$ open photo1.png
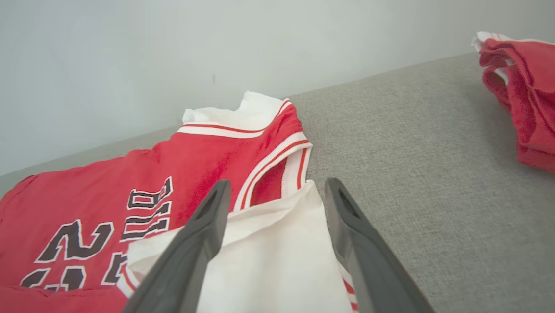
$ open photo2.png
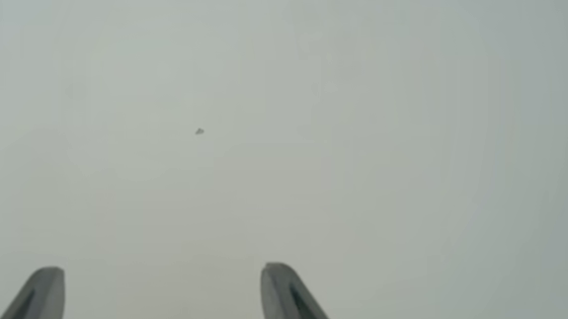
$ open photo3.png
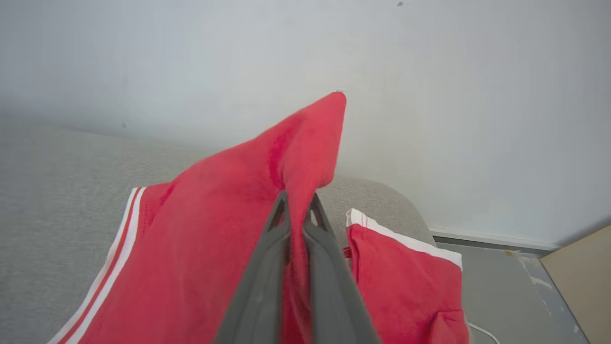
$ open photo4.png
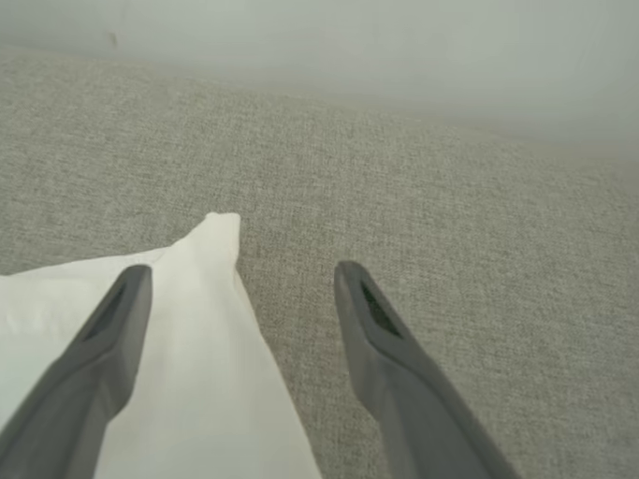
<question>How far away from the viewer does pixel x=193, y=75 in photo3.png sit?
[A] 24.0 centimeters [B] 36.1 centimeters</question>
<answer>[B]</answer>
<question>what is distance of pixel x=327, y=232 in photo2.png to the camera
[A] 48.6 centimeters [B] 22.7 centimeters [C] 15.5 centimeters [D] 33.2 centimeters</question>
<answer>[A]</answer>
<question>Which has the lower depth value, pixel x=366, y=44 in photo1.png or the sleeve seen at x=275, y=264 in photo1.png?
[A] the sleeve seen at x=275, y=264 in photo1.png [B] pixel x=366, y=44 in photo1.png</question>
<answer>[A]</answer>
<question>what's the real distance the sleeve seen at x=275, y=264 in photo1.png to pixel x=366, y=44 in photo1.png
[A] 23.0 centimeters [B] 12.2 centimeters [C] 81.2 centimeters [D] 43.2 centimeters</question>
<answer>[D]</answer>
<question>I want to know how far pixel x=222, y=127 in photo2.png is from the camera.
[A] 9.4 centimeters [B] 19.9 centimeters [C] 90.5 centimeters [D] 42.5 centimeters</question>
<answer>[D]</answer>
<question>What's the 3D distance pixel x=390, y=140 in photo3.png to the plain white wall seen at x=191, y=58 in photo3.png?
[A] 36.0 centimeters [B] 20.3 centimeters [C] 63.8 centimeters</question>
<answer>[A]</answer>
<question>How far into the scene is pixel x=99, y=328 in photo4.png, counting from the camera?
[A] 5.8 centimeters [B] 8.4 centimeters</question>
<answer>[B]</answer>
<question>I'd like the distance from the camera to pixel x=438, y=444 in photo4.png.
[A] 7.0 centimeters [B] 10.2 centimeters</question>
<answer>[A]</answer>
